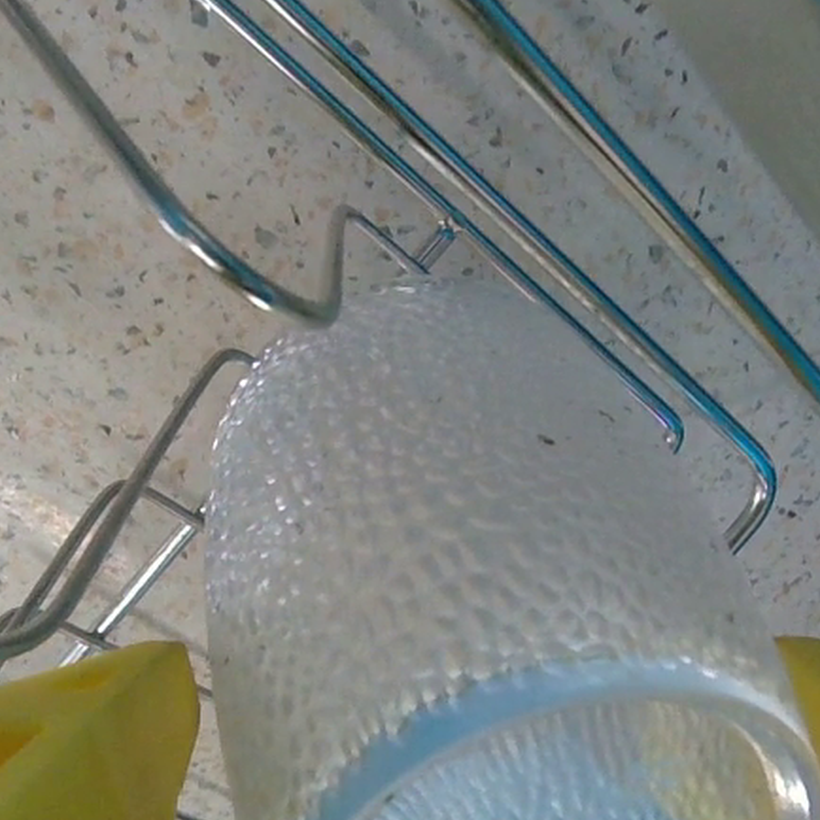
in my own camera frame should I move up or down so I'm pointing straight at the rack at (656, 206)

Up

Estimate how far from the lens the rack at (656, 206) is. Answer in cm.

15.7 centimeters

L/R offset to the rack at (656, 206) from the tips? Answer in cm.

3.9 centimeters to the right

